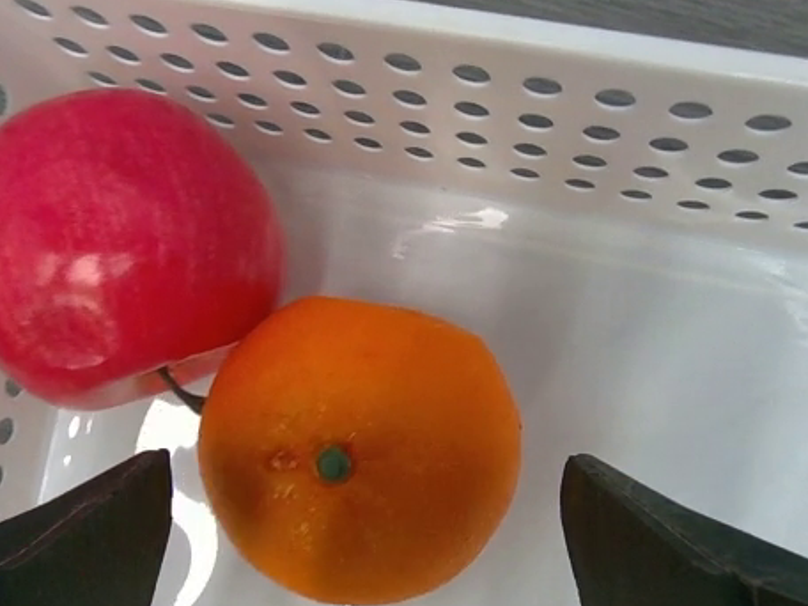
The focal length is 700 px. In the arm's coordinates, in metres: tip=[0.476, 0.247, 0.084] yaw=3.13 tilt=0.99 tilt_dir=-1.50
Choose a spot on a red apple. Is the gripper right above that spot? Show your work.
Red apple: at (117, 236)
Spot straight below the gripper: (363, 468)
Error right in the image ~ -0.052 m
Error up in the image ~ 0.049 m
Image right, in the arm's axes = (cos(yaw), sin(yaw)) = (cos(3.13), sin(3.13)) = (-1.000, 0.012)
Image up, in the arm's axes = (-sin(yaw), cos(yaw)) = (-0.012, -1.000)
Move = error right * image right + error up * image up = -0.052 * (-1.000, 0.012) + 0.049 * (-0.012, -1.000) = (0.051, -0.050) m
Target = tip + move = (0.476, 0.247) + (0.051, -0.050) = (0.527, 0.197) m
Length of the move = sqrt(0.051**2 + (-0.050)**2) = 0.071 m
Lined up (within 0.02 m)? 0.071 >= 0.02, so no
